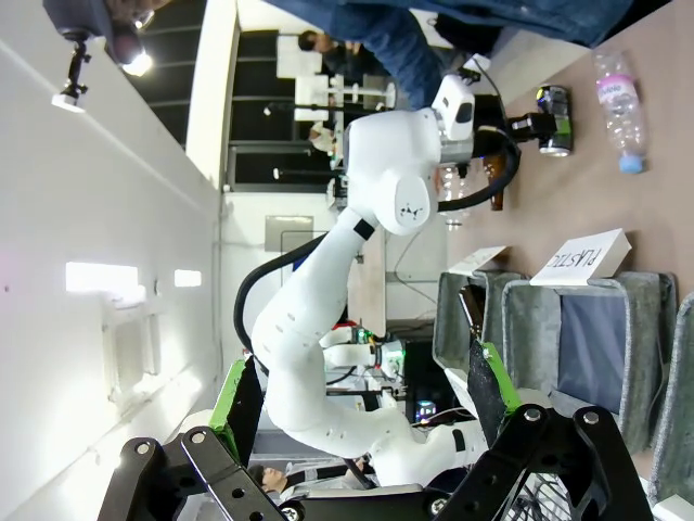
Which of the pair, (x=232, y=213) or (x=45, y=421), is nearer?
(x=45, y=421)

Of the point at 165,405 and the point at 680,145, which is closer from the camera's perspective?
the point at 680,145

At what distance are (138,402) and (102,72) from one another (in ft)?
7.95

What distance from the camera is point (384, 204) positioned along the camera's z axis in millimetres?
514

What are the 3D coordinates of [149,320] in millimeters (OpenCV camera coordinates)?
(-1626, 436, 2961)

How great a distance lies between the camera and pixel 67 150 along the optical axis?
1.79 m

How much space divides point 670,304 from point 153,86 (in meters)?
6.48

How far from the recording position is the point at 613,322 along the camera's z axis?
18.00 inches

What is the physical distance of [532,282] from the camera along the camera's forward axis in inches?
20.52

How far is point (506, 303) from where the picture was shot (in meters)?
0.60

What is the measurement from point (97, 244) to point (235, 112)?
4159mm

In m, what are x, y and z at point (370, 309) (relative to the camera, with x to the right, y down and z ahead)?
(0.127, 0.231, 2.158)

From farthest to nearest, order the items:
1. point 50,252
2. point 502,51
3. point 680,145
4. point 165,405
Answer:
1. point 165,405
2. point 502,51
3. point 50,252
4. point 680,145

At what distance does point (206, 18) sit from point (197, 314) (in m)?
4.65

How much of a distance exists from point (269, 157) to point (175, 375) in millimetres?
3469

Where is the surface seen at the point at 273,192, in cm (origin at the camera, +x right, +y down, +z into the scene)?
(-107.5, -109.7, 567.8)

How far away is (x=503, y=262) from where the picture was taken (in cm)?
78.5

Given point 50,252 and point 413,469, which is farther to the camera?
point 50,252

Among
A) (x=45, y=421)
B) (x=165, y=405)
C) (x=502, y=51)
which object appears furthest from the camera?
(x=165, y=405)

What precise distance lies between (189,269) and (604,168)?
440.5 centimetres

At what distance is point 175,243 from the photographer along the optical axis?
3827mm

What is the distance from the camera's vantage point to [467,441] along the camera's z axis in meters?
0.87

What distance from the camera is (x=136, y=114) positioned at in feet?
8.81
